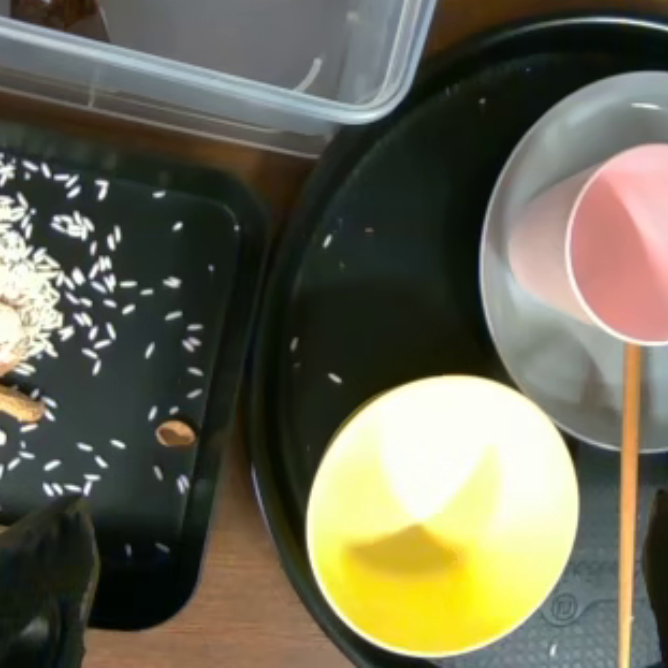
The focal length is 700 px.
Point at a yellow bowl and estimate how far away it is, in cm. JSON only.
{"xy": [443, 507], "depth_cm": 34.0}
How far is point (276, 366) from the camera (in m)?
0.32
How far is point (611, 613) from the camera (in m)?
0.37
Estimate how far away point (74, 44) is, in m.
0.20
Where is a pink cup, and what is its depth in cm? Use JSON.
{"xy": [628, 237], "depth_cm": 29.5}
